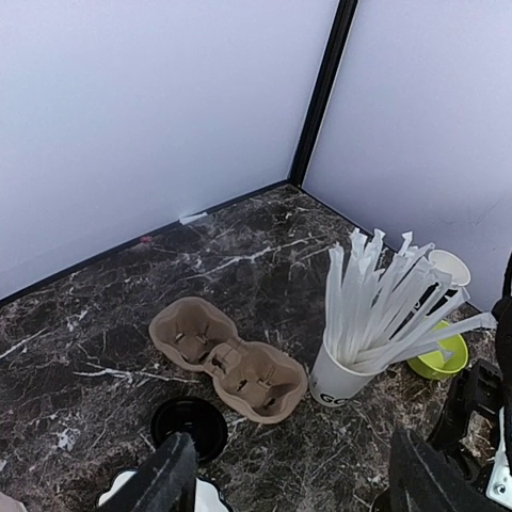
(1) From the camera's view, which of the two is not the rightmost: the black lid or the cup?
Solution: the black lid
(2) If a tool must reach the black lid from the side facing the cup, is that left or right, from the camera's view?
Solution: right
